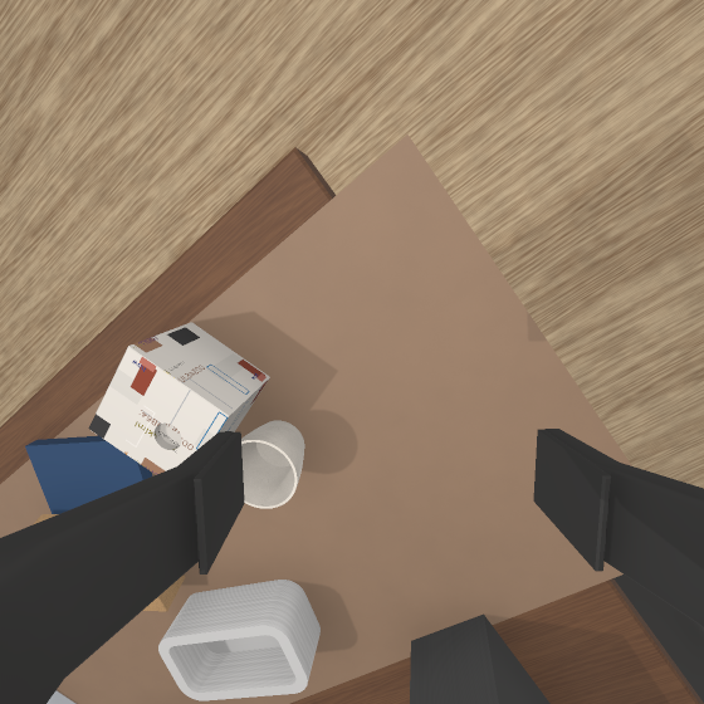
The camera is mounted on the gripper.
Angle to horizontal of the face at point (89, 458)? 0 degrees
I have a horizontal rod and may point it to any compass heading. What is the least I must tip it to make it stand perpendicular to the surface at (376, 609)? 90 degrees
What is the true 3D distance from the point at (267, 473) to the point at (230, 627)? 117 millimeters
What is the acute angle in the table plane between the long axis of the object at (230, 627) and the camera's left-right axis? 20 degrees
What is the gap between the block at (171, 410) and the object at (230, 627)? 122 millimeters
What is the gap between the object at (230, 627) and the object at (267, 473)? 95 millimeters
